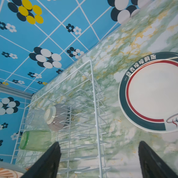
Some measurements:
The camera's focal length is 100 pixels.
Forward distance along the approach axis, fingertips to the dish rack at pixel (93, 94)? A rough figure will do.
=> approximately 144 millimeters
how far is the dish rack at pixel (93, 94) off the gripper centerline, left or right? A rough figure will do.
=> left: 9 millimeters
